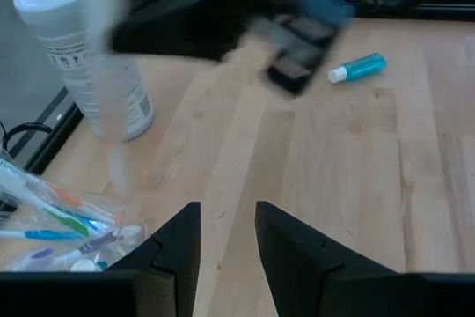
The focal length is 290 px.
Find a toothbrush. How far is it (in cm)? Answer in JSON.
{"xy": [130, 230], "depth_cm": 34.3}
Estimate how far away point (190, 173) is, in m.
0.395
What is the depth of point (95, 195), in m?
0.394
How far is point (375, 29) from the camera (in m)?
0.531
